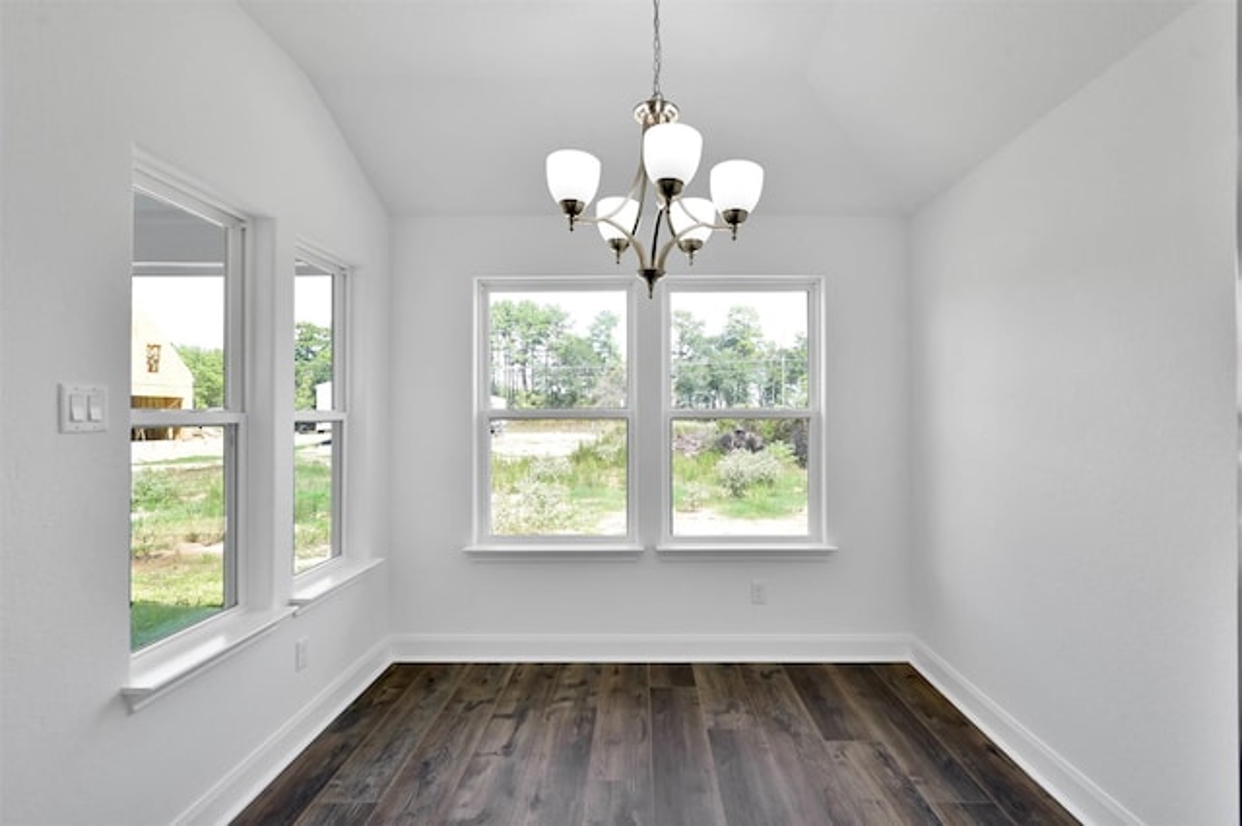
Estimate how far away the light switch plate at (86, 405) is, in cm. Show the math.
Edge pixels: (83, 384), (83, 432)
True size ≈ 11.5 cm
Apparent size = 432 - 384 = 48 px
Focal length ≈ 650 px
Distance = focal length × true size / apparent size = 650 × 11.5 / 48 = 155.7 cm
